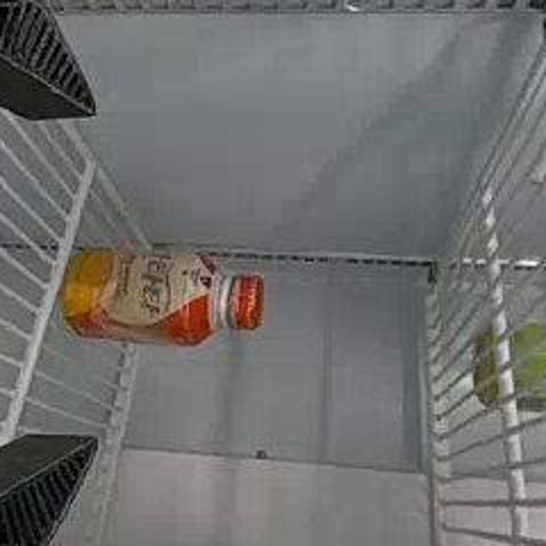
What's the minimum gripper opening that fits around the bottle @ x=144, y=299?
Answer:
About 5.8 cm, judging by the image.
How long do you think the bottle @ x=144, y=299 is?
Answer:
It comes to about 12.8 cm.
